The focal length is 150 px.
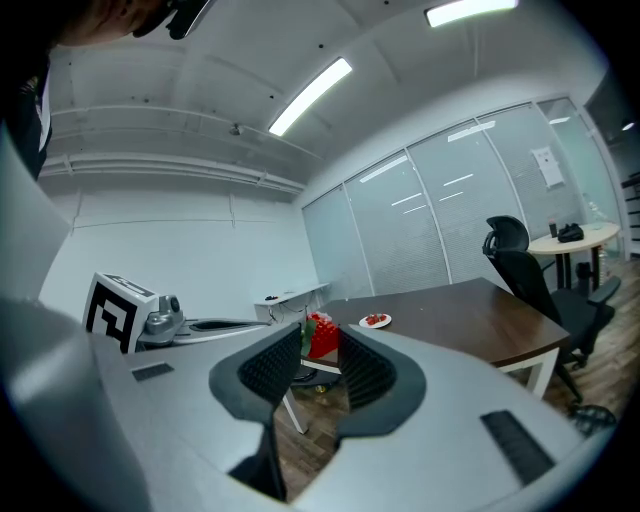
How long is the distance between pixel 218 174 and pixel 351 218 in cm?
218.0

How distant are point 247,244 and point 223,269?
572 millimetres

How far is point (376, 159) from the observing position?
6.474ft

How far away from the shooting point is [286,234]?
292.3 cm

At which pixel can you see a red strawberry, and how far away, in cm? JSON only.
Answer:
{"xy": [321, 335], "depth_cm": 10.6}

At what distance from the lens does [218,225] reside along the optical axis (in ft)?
6.98

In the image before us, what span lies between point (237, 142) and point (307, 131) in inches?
50.49

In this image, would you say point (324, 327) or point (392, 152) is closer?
point (324, 327)

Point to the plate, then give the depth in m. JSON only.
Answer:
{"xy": [375, 320], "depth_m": 0.656}

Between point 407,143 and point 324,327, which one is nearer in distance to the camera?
point 324,327

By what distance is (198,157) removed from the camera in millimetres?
1586

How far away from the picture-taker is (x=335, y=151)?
8.043 ft

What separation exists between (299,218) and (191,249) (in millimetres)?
2092

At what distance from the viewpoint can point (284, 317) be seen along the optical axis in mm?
2275

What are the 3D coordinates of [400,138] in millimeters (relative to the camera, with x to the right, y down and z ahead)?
(1131, -1624, 1704)

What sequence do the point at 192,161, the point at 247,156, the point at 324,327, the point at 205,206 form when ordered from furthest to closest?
the point at 247,156, the point at 205,206, the point at 192,161, the point at 324,327

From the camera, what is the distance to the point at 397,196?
1.85 m

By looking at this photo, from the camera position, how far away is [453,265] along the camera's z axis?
4.781 ft

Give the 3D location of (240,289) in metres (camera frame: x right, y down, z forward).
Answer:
(-1.237, 0.571, 2.126)
